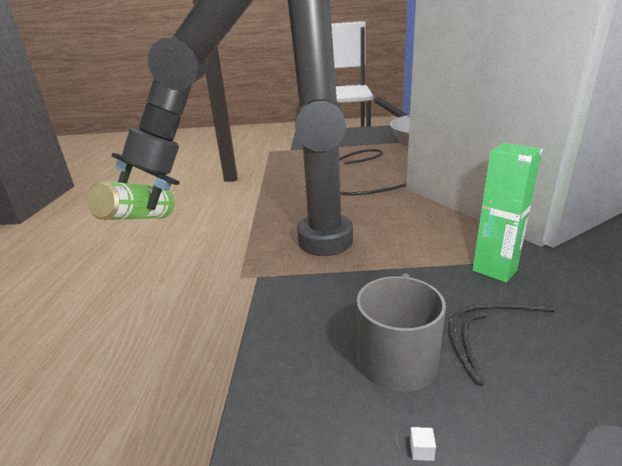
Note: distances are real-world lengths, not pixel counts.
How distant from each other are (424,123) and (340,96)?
188.1 centimetres

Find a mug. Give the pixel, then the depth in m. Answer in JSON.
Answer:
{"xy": [399, 347], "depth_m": 0.375}

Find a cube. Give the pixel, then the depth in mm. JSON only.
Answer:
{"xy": [422, 443], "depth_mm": 334}

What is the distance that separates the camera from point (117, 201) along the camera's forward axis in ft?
1.821

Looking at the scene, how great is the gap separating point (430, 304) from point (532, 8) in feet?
1.342

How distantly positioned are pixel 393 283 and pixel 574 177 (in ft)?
1.060

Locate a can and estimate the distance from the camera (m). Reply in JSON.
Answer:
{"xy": [127, 201], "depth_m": 0.571}

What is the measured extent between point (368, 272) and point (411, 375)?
211 millimetres

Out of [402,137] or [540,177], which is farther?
[402,137]

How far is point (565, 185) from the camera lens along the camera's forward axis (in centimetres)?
56.3

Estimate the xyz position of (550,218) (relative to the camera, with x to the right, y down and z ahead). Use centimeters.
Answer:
(34.7, -2.1, 59.6)

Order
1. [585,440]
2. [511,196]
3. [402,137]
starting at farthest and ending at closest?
[402,137]
[511,196]
[585,440]

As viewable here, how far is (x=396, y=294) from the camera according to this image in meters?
0.445

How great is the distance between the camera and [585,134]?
0.530 meters

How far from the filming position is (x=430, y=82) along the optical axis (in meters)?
0.705

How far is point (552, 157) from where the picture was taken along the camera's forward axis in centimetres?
56.2

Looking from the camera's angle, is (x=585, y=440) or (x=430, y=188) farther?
(x=430, y=188)

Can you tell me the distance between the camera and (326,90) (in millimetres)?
532

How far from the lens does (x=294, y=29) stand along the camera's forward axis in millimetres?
506

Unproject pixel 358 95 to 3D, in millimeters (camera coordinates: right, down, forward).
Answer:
(289, -846, 2524)
